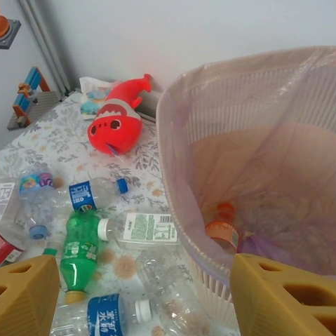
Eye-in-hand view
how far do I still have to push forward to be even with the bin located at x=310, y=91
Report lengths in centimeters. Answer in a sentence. Ignoring sideways offset, the bin located at x=310, y=91 is ahead of the fingertips along the tool axis by 26.9 cm.
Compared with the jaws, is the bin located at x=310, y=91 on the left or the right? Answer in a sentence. To reach the bin located at x=310, y=91, the hand has to go right.
